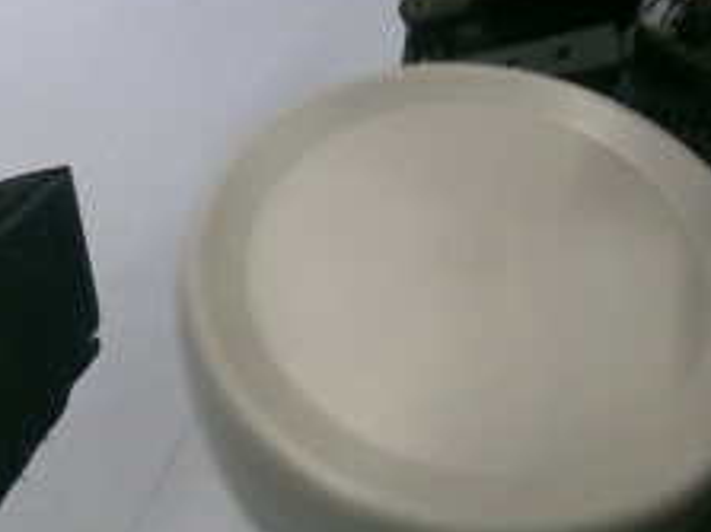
Q1. Give me the range from the camera to the point at [148, 399].
A1. approx. 24 centimeters

Q2. camera to the point at [1, 11] distance pls
A2. approx. 36 centimeters

Q3. What's the range from the camera to the point at [489, 46]?
A3. approx. 16 centimeters

